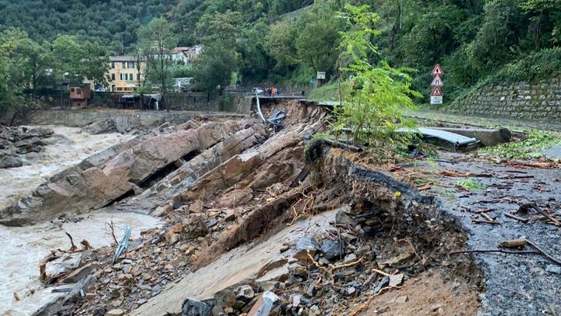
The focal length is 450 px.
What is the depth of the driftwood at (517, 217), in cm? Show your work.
Edge pixels: (504, 214), (528, 221)
Physical size ≈ 24.2 cm
Size in the image = √((528 − 504)² + (221 − 214)²) = 25 px
Depth = focal length × physical size ÷ size in the image = 450 × 24.2 ÷ 25 = 435.6 cm
